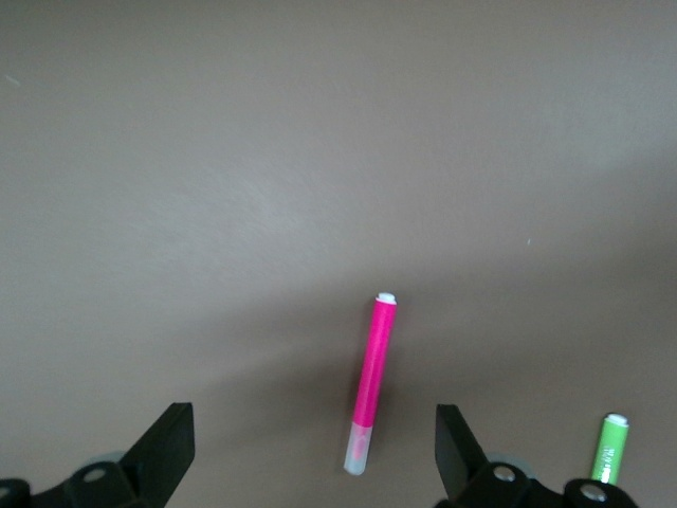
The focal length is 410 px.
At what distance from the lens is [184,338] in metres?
0.291

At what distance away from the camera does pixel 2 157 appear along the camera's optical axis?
27.7 centimetres

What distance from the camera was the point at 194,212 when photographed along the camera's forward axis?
0.291 metres

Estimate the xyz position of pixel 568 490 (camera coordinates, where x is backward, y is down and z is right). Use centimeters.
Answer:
(-9.8, 5.6, 5.5)

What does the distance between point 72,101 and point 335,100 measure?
183mm

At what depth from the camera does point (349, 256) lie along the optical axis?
0.304 meters

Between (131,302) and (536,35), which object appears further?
(536,35)

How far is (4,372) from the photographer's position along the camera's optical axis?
278mm

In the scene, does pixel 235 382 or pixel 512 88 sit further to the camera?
pixel 512 88

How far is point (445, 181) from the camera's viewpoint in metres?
0.311

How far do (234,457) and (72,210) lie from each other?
20.9 cm

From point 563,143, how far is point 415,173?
123 millimetres

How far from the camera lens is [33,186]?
279 millimetres

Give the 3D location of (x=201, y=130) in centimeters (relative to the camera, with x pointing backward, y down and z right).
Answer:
(-29.1, -9.1, -10.0)

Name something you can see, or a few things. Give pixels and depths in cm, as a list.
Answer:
- pink marker [372,377]: 29.6 cm
- green marker [606,450]: 32.1 cm

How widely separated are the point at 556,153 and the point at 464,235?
10.0cm

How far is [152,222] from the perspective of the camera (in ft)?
0.945
